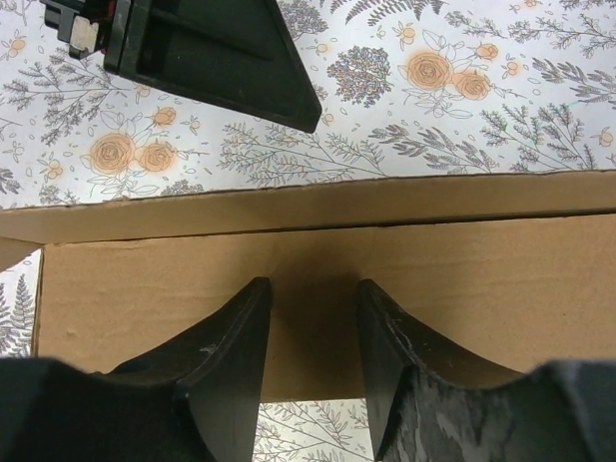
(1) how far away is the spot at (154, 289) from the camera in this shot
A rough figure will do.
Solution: 16 cm.
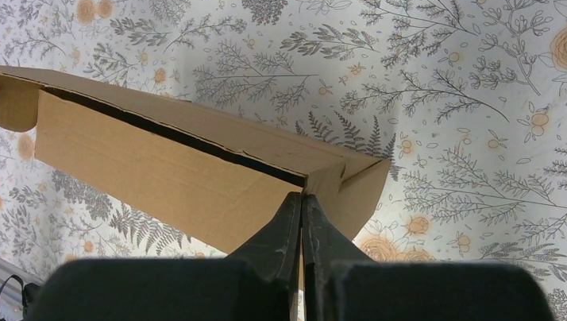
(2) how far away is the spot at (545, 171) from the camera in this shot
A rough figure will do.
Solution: 29 cm.
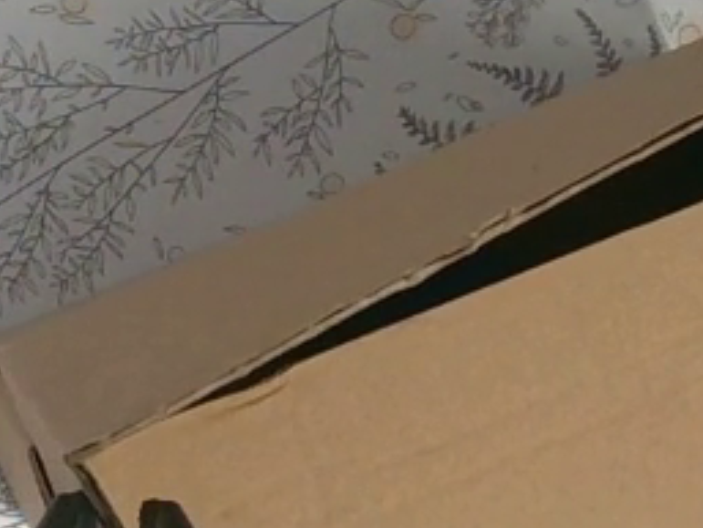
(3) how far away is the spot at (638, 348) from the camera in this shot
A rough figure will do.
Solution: 21 cm.
